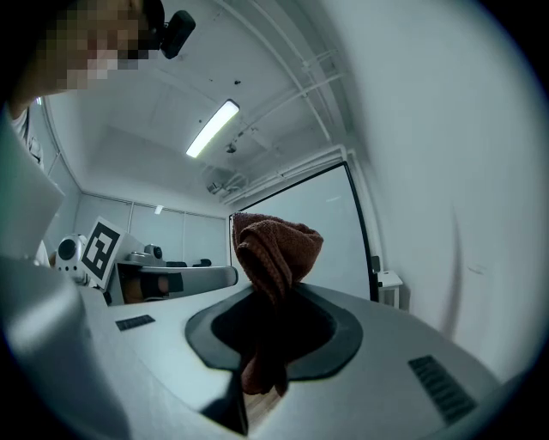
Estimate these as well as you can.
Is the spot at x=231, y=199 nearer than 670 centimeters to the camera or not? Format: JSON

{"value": true}

